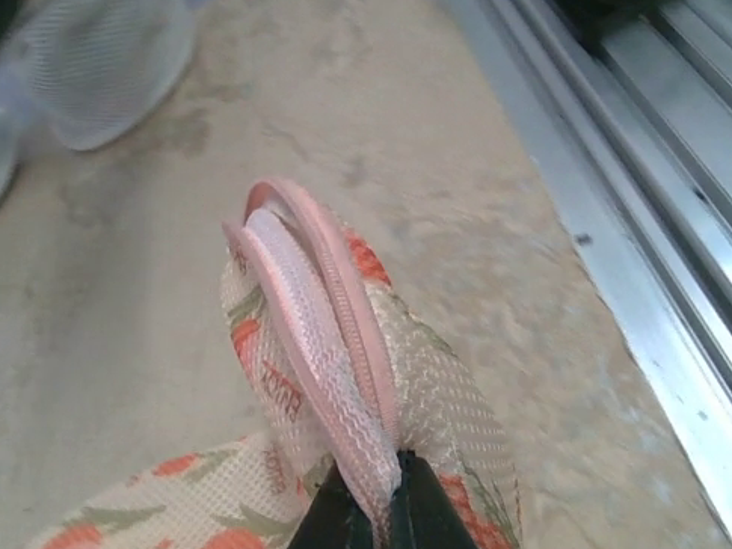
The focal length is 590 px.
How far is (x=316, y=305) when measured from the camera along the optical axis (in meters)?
0.099

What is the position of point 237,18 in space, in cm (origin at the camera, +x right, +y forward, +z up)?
(-11.1, 51.4, 22.2)

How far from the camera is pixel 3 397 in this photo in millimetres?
399

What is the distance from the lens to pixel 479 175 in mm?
295

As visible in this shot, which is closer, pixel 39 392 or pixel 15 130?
pixel 39 392

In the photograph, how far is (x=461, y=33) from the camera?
0.359m

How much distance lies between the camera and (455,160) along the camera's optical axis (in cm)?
30.9

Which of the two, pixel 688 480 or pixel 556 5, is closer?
pixel 688 480

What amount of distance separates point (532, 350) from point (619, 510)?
2.64 inches

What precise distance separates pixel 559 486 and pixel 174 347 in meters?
0.226

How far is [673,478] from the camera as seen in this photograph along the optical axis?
0.191 metres

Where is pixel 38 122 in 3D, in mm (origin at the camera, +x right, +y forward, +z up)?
(-341, 617, 158)

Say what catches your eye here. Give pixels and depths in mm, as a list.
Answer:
- pink edging (328, 329): 97 mm

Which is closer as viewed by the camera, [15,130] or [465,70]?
[465,70]

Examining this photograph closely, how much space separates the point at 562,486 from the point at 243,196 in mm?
260

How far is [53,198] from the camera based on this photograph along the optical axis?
51.3cm

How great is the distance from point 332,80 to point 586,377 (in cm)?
26.7

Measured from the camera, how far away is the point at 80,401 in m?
0.357
